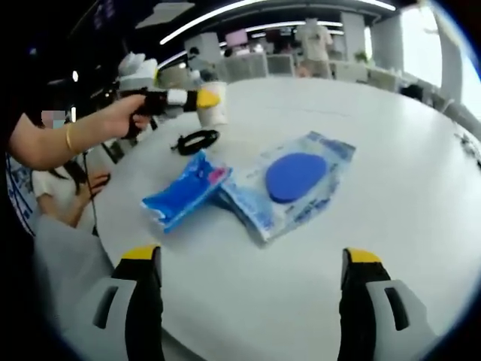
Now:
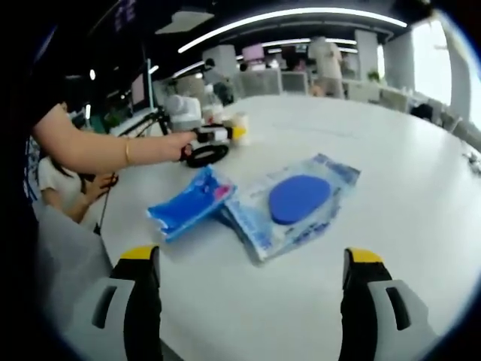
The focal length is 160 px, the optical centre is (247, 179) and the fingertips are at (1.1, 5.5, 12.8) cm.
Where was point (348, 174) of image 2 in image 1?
[343, 151]
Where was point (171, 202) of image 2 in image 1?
[166, 191]
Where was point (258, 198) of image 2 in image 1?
[255, 179]
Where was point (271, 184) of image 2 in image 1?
[267, 164]
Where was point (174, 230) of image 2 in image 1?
[172, 219]
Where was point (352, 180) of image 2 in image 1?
[348, 156]
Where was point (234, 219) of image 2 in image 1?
[233, 202]
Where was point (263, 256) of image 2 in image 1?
[266, 236]
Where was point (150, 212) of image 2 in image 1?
[145, 203]
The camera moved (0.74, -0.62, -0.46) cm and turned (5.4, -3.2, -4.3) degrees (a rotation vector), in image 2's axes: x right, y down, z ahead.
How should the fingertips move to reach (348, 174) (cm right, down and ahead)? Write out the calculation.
In image 1: (343, 151)
Lens distortion: too large to triangulate
Depth ≈ 23.2 cm
Right of the camera ≈ 17.0 cm
Down from the camera ≈ -0.8 cm
Offset = (right, down, depth) − fingertips = (17.0, -0.8, 23.2) − (1.1, 5.5, 12.8) = (15.9, -6.3, 10.4) cm
Between the fingers? no
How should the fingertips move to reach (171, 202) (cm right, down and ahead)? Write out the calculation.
In image 1: (166, 191)
Lens distortion: small
Corrected for the turn = (166, 191) rotated by (-5.4, 3.2, 4.3) degrees = (175, 200)
Parallax in x = 175 − 171 = 4 px, too small to triangulate
Depth ≈ 22.1 cm
Right of the camera ≈ -11.6 cm
Down from the camera ≈ 3.5 cm
Offset = (right, down, depth) − fingertips = (-11.6, 3.5, 22.1) − (1.1, 5.5, 12.8) = (-12.7, -2.0, 9.3) cm
Between the fingers? no
